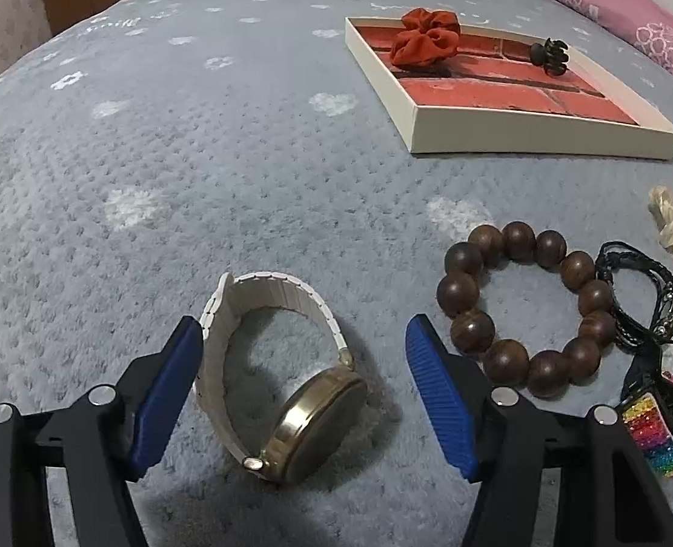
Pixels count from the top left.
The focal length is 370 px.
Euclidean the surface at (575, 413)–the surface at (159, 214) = 227 mm
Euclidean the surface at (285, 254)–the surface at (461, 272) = 82 mm
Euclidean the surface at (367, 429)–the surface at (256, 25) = 537 mm
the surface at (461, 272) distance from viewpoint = 157 mm
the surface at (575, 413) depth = 128 mm
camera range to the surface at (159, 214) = 187 mm
